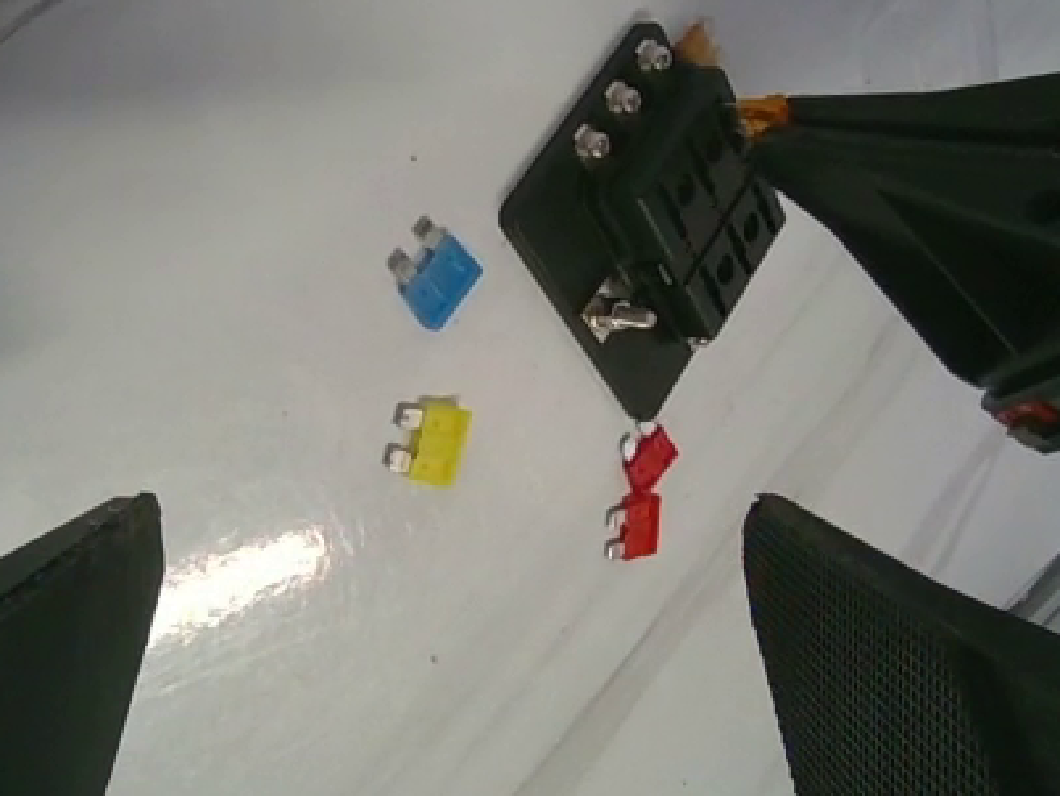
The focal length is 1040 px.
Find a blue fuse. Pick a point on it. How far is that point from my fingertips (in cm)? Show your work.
Where the fingertips would meet: at (407, 508), depth ≈ 15.0 cm
Blue fuse: at (436, 280), depth ≈ 22.9 cm
Forward = object depth − fingertip depth = 22.9 − 15.0 = 7.9 cm
Right of the fingertips ≈ 0.3 cm
Down from the fingertips ≈ -4.1 cm
Total distance = √(forward² + right² + down²) = √(7.9² + 0.3² + (-4.1)²) = 8.9 cm
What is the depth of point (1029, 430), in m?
0.232
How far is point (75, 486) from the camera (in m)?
0.184
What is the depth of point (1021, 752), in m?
0.073
